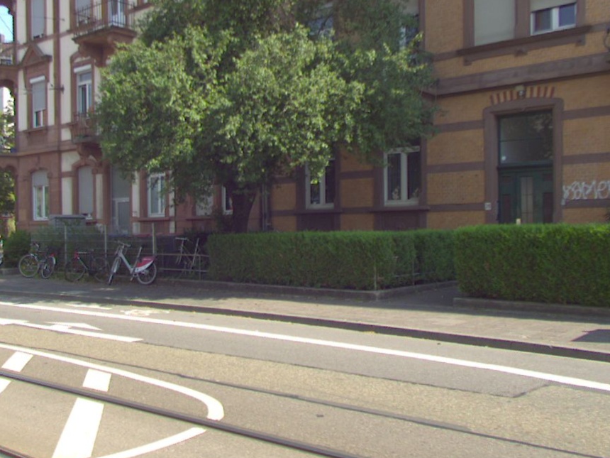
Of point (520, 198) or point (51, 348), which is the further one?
point (520, 198)

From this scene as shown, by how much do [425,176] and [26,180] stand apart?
17951 millimetres

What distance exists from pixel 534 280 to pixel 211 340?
16.5ft

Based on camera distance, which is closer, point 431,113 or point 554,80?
point 431,113

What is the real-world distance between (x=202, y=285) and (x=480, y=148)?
732 centimetres

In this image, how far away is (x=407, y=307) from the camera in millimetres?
12864

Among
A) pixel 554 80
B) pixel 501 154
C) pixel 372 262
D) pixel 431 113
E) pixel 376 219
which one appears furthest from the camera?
pixel 376 219

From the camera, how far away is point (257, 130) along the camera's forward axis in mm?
13532

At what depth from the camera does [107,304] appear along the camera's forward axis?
14.3 m

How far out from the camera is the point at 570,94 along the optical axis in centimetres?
1627

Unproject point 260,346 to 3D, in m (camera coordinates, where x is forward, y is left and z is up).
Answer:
(9.33, 0.60, -1.51)

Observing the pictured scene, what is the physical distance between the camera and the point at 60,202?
1076 inches

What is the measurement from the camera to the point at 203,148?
14100 mm

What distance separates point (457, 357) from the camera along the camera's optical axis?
8.64 m

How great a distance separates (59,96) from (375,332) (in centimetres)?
2115

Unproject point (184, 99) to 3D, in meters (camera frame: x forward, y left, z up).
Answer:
(14.63, 2.52, 2.64)

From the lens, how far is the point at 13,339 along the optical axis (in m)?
10.2

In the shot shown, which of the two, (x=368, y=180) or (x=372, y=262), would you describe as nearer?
(x=372, y=262)

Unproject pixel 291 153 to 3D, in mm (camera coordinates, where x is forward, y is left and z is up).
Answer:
(13591, 273, 1389)

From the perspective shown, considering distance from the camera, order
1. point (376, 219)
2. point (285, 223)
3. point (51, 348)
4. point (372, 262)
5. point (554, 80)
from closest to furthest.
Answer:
1. point (51, 348)
2. point (372, 262)
3. point (554, 80)
4. point (376, 219)
5. point (285, 223)

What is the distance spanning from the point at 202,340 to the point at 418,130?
25.3 ft

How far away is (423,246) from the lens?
14556 mm

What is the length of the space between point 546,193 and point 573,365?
9154 millimetres
